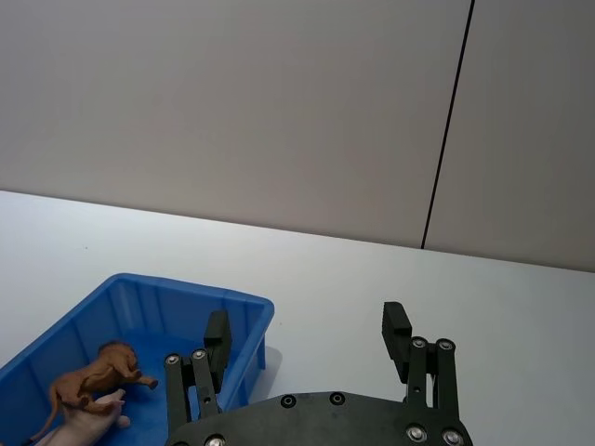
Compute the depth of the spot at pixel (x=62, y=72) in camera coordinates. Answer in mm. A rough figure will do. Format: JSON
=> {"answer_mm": 565}
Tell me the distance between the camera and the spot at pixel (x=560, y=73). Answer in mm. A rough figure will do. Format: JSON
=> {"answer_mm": 429}
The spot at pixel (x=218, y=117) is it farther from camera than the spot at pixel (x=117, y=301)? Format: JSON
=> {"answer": true}
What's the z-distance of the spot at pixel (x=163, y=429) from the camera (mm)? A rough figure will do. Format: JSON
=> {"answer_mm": 304}
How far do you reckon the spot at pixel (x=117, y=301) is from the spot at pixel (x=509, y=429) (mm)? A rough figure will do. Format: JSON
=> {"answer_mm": 389}
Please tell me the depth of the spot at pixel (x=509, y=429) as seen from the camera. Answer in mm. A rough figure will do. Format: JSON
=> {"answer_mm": 318}
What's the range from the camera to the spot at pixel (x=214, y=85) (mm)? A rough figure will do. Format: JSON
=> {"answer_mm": 530}
